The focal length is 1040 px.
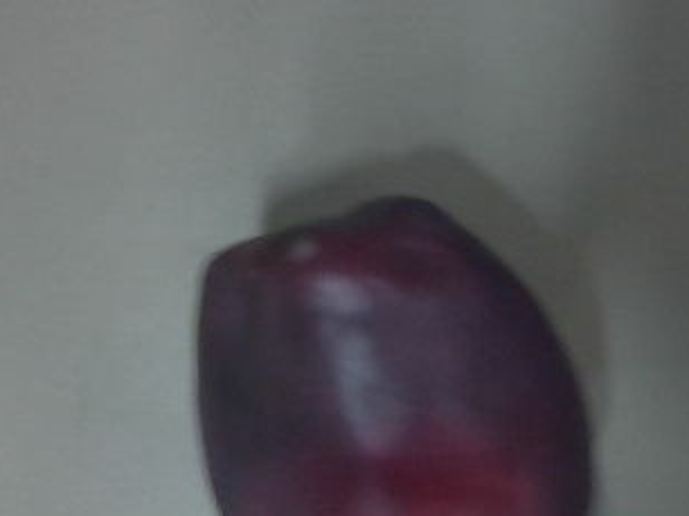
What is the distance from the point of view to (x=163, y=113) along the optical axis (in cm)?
24.0

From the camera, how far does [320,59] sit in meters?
0.231

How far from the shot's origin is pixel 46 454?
10.15 inches

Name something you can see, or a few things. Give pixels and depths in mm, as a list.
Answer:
- maroon apple (392, 424): 202 mm

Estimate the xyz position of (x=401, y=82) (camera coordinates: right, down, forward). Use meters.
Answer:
(0.013, -0.038, 0.229)

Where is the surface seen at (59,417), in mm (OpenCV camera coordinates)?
(-68, 38, 256)

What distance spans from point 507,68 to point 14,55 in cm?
11.1

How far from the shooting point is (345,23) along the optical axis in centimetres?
22.9

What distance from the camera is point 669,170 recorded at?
0.221m

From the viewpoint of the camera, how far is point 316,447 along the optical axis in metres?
0.207

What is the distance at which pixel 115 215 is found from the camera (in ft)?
0.805

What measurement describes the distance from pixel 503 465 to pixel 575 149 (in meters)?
0.070

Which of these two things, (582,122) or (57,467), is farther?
(57,467)

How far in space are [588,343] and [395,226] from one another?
0.054 meters

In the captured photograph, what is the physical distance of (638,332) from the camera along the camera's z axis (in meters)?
0.227

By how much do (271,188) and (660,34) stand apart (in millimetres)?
91
